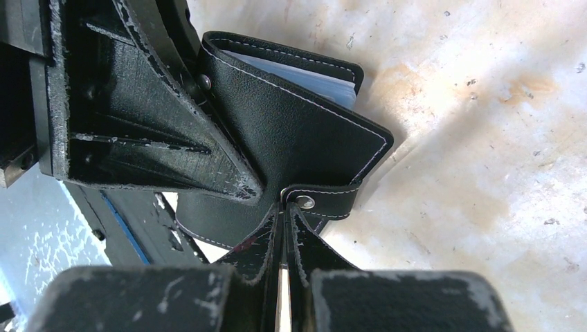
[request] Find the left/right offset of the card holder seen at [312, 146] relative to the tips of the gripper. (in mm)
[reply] 12 mm right
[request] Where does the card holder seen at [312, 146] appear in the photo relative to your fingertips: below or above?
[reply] above
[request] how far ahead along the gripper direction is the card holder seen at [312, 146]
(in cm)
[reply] ~1.0 cm
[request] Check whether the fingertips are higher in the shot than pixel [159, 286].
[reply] yes
